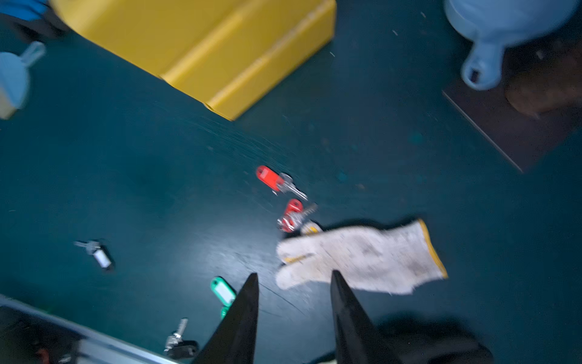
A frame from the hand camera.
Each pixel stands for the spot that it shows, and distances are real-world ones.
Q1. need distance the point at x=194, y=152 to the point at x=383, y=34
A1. 34.7 centimeters.

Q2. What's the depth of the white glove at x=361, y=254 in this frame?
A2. 29.0 centimeters.

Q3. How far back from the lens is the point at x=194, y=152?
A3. 34.9 centimeters.

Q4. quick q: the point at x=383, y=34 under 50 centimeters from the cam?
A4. Yes.

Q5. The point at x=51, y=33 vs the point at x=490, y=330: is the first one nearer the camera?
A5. No.

